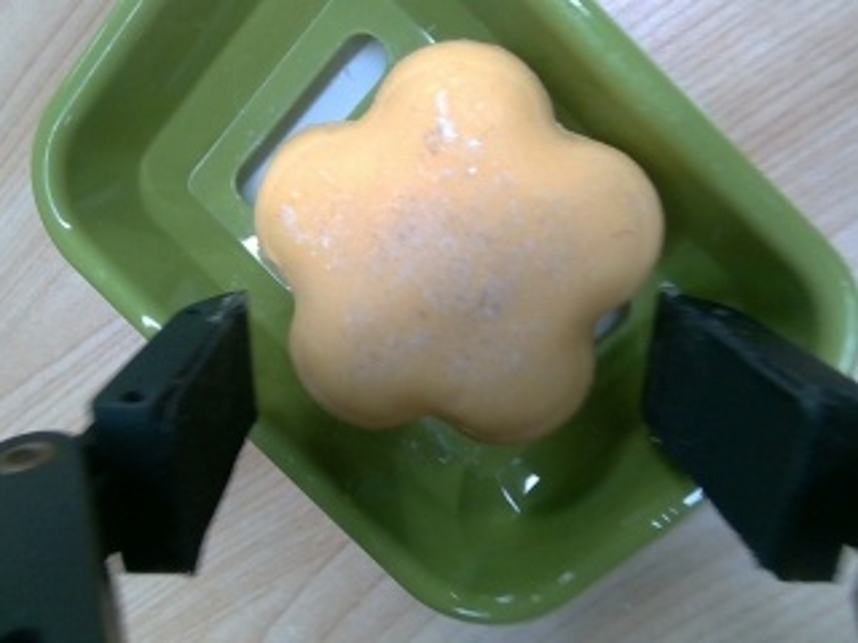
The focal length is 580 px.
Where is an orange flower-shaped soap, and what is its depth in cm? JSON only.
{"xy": [459, 242], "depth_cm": 8.8}
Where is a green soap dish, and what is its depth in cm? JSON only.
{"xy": [749, 255], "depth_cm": 9.0}
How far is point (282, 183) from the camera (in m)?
0.081
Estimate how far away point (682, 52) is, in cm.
11.5
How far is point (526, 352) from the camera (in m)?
0.091
